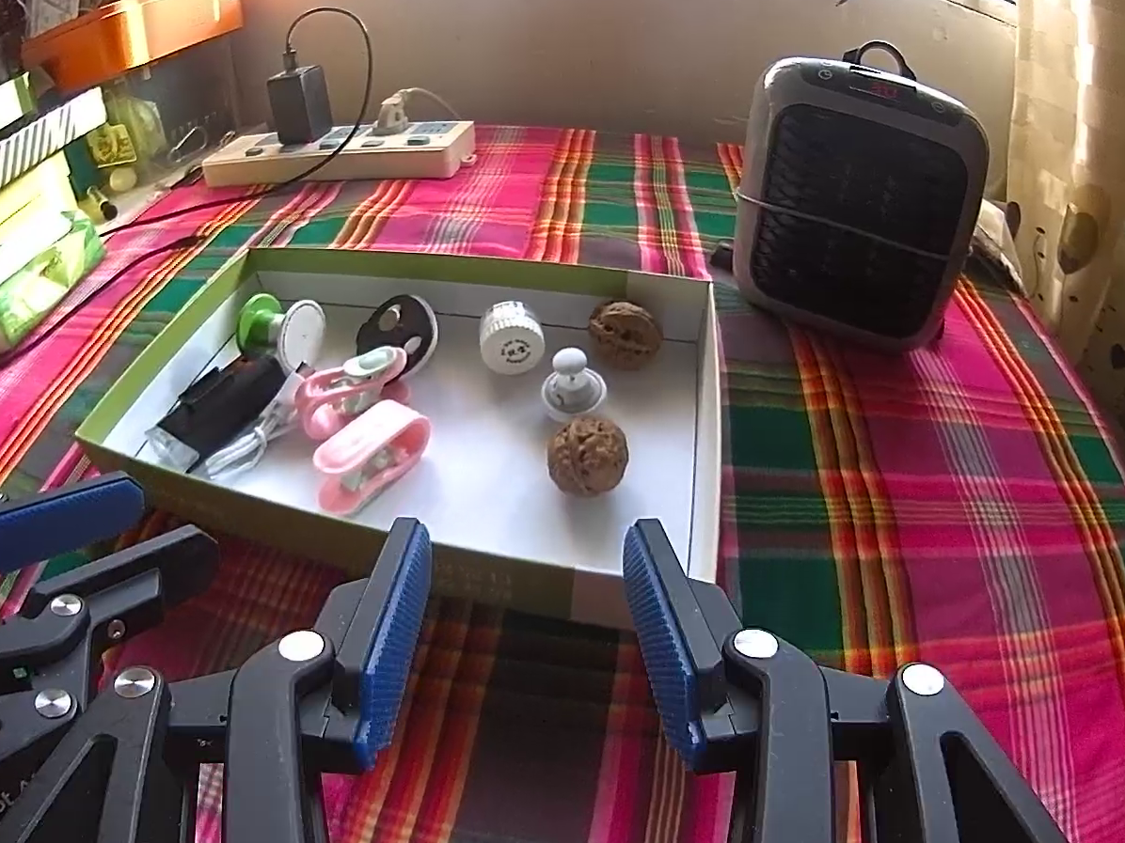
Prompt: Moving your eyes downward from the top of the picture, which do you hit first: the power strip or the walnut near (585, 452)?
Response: The power strip.

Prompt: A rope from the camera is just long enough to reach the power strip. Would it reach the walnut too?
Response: Yes.

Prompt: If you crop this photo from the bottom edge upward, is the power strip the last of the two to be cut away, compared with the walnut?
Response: Yes.

